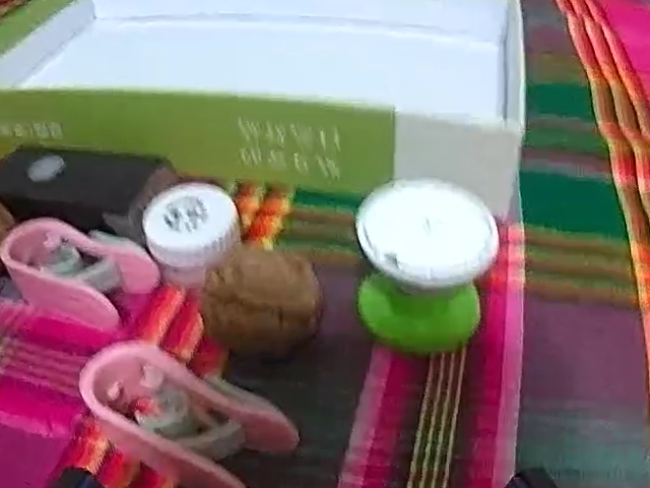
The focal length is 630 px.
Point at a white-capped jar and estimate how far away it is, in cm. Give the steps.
Position in the image: (192, 229)
Endpoints: (152, 256), (237, 208)
Size in pixels = √((237 - 152)² + (256 - 208)²) = 98 px
Actual size ≈ 2.7 cm
Depth = focal length × actual size / size in pixels = 630 × 2.7 / 98 = 17.4 cm
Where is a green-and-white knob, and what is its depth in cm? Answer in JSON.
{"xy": [426, 269], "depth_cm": 13.8}
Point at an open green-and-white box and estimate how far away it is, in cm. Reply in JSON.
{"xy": [151, 132], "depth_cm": 20.4}
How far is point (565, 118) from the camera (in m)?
0.233
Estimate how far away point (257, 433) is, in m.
0.138
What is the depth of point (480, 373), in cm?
15.5
